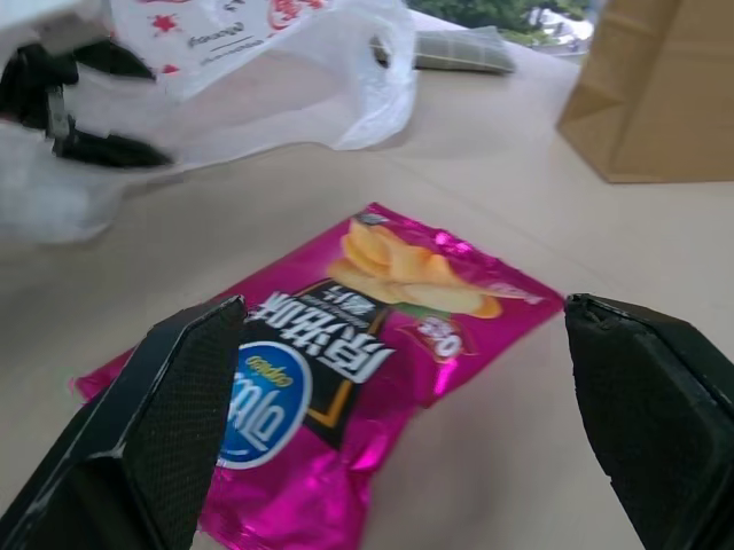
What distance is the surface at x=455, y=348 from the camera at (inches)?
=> 7.5 in
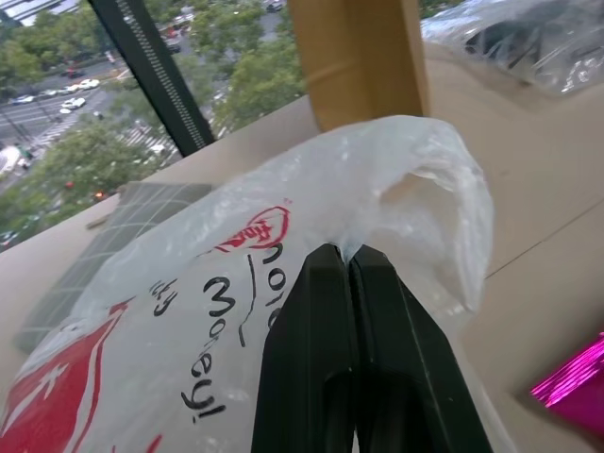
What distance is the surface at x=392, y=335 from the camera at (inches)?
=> 2.5 in
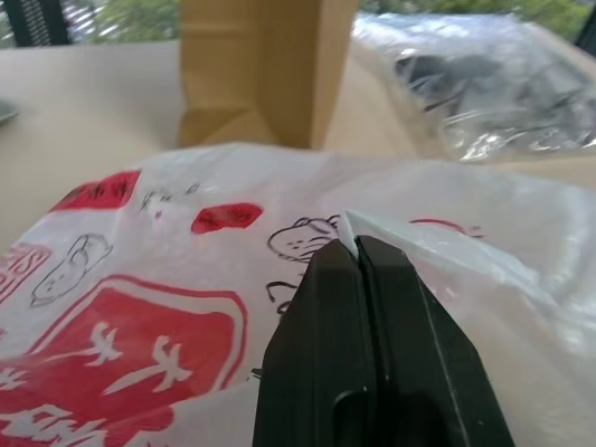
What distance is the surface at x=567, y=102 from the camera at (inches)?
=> 16.1 in
